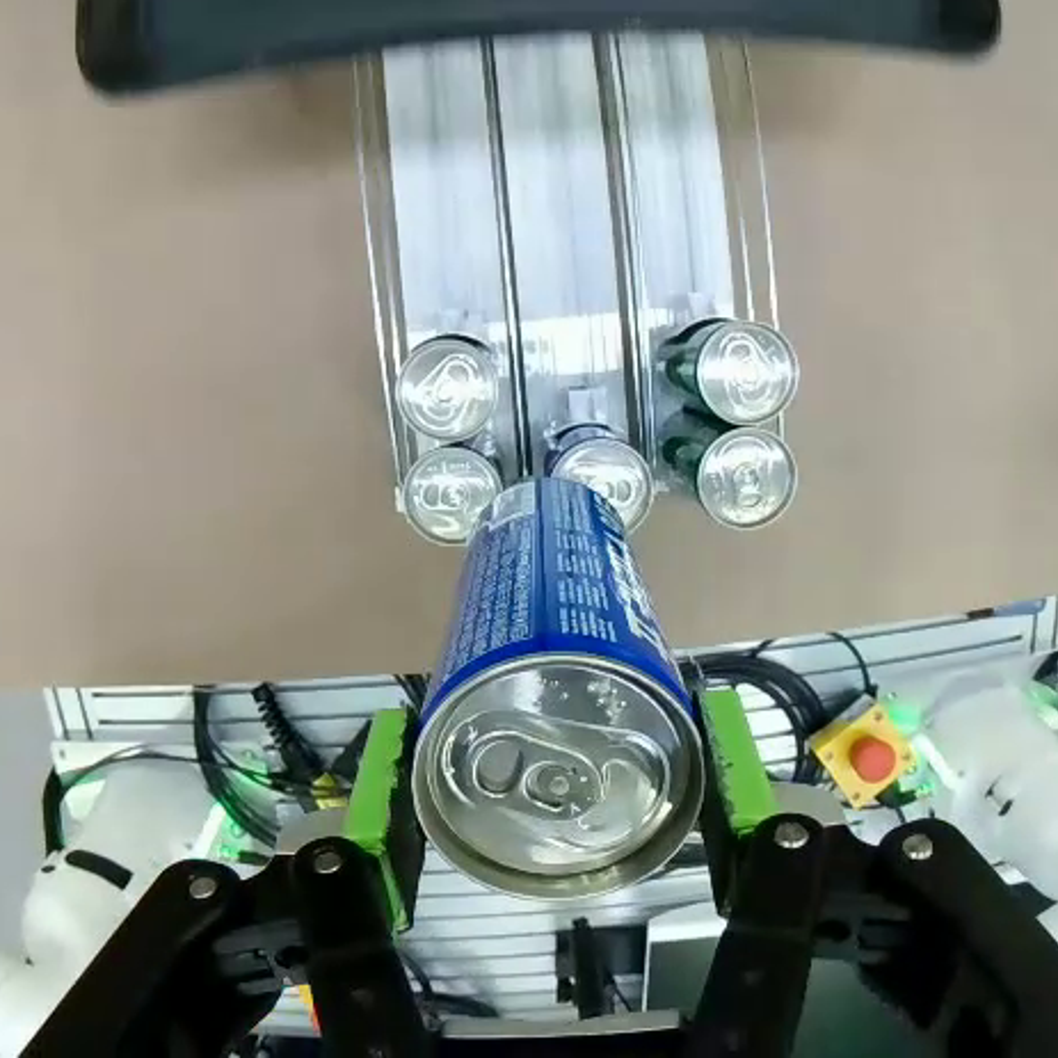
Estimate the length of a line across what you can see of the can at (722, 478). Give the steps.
Actual size: about 4.6 cm
Endpoints: (712, 519), (736, 429)
Size in the image = sqrt((736 - 712)^2 + (519 - 429)^2) = 93 px
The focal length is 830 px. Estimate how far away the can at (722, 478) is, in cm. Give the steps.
Depth = focal length * actual size / size in the image = 830 * 4.6 / 93 = 41.1 cm
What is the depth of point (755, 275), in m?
0.512
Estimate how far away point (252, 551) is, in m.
0.562
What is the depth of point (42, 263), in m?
0.522
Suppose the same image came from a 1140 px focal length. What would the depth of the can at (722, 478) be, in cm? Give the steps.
Depth = focal length * actual size / size in the image = 1140 * 4.6 / 93 = 56.4 cm
